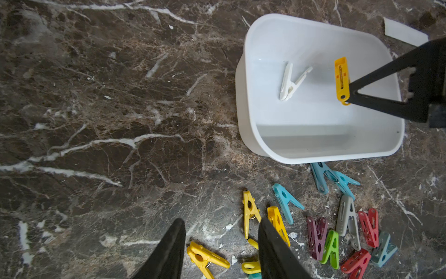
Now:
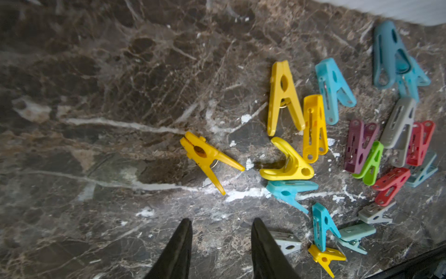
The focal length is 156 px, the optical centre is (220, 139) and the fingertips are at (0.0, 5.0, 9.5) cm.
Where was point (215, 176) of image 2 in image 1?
[209, 274]
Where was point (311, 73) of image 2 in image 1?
[270, 190]
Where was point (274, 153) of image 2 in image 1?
[251, 249]
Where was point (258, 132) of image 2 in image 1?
[238, 235]
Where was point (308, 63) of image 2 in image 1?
[267, 185]
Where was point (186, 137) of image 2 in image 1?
[190, 249]
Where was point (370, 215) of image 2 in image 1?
out of view
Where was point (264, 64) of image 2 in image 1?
[238, 191]
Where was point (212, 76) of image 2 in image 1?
[206, 204]
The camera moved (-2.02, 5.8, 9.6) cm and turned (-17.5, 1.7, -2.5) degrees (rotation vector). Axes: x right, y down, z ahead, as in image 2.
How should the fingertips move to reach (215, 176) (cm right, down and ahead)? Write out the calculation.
In image 1: (209, 274)
Lens distortion: small, but non-square pixels can throw off triangulation
Depth by eye ≈ 12.0 cm
Right of the camera ≈ -0.4 cm
Down from the camera ≈ 2.6 cm
Offset = (right, down, depth) - fingertips = (-0.4, 2.6, 12.0) - (0.0, 5.0, 9.5) = (-0.4, -2.4, 2.5) cm
Would the fingertips close on that exact spot? no
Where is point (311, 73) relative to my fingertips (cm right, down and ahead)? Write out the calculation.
In image 1: (270, 190)
Lens distortion: small, but non-square pixels can throw off triangulation
Depth by eye ≈ 14.4 cm
Right of the camera ≈ 8.4 cm
Down from the camera ≈ -5.7 cm
Offset = (right, down, depth) - fingertips = (8.4, -5.7, 14.4) - (0.0, 5.0, 9.5) = (8.4, -10.7, 4.9) cm
Would the fingertips close on that exact spot? no
